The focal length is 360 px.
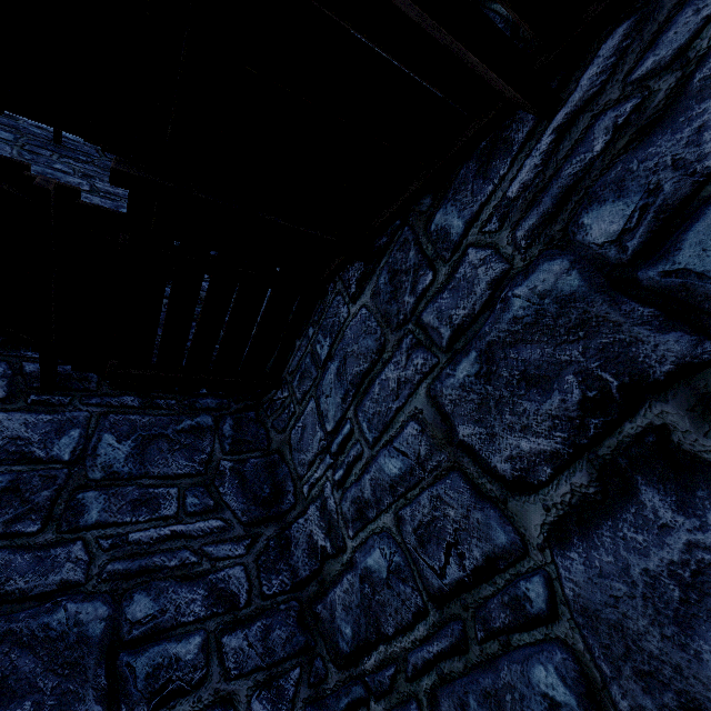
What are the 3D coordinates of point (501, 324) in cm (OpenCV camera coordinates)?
(76, -16, 185)

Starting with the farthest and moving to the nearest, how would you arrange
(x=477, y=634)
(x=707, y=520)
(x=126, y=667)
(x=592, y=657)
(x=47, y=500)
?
(x=47, y=500) → (x=126, y=667) → (x=477, y=634) → (x=592, y=657) → (x=707, y=520)

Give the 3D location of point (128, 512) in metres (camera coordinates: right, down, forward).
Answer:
(-1.98, 1.37, 3.10)

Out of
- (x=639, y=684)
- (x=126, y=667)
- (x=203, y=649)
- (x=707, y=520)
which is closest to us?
(x=707, y=520)

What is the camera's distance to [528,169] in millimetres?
1817

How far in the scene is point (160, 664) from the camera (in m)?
2.50

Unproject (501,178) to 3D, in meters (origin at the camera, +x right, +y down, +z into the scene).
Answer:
(0.80, -0.97, 1.95)

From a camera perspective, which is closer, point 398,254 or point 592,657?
point 592,657

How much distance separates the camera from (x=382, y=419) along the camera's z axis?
258 centimetres

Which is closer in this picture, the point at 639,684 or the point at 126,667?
the point at 639,684

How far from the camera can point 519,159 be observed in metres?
1.87

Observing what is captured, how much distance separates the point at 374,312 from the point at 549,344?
4.67 ft

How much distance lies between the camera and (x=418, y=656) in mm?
2062

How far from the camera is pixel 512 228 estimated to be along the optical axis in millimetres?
1855

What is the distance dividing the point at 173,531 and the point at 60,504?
910 mm

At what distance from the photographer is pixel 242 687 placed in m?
2.61

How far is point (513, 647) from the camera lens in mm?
1608

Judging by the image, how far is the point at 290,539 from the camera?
3393mm

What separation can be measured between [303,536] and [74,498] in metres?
1.97

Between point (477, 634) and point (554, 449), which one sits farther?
point (477, 634)

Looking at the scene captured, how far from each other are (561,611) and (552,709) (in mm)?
392

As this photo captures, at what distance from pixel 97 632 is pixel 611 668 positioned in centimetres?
309

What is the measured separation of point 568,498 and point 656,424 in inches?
17.7
